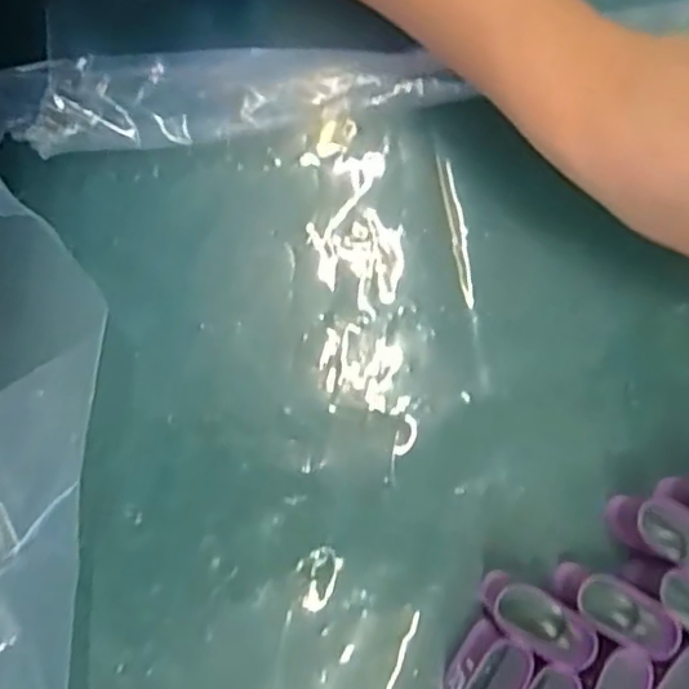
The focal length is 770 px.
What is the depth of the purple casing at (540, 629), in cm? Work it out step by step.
Endpoints: (482, 586), (596, 657)
Physical span ≈ 4.6 cm
Apparent span = √((596 - 482)² + (657 - 586)²) = 134 px
Depth = focal length × physical span / apparent span = 770 × 4.6 / 134 = 26.4 cm
